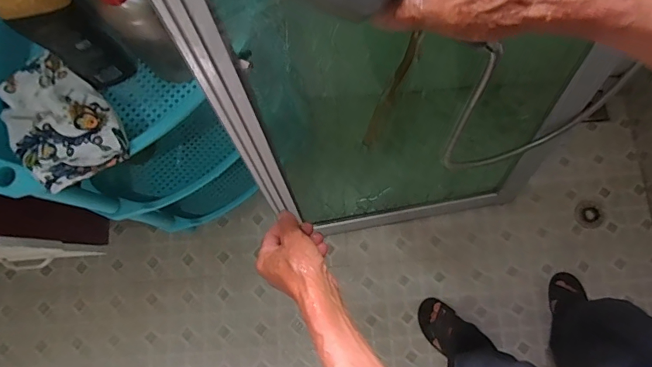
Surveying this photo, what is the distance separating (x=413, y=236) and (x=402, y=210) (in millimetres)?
109

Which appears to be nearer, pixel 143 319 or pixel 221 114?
pixel 221 114

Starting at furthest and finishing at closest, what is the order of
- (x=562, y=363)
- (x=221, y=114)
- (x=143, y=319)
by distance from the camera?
1. (x=143, y=319)
2. (x=562, y=363)
3. (x=221, y=114)

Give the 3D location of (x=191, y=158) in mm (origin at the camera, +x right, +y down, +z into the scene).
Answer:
(-285, -53, 951)

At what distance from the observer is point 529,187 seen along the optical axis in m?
1.265

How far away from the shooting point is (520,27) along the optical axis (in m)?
0.305

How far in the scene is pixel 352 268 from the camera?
1250mm

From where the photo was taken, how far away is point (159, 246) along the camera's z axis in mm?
1299

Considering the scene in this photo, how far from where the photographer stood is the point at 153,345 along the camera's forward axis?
4.077ft

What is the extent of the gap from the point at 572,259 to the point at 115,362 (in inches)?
51.02

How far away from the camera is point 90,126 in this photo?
1.910 ft

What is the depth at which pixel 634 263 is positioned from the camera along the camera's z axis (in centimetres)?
119.6

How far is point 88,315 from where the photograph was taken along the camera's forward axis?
4.133 feet

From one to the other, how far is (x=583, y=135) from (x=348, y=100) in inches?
28.15

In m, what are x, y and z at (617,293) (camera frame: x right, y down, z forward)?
(0.795, 0.299, 1.177)

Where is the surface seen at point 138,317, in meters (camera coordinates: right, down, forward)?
(-0.515, 0.369, 1.255)

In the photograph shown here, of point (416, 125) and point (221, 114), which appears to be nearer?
point (221, 114)

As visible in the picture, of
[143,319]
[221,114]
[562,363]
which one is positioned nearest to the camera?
[221,114]

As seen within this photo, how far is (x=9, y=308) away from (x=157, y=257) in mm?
413

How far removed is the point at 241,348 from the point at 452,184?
29.17 inches

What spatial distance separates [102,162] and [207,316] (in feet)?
2.548

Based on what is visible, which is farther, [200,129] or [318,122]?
[318,122]

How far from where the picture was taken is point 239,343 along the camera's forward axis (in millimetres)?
1227
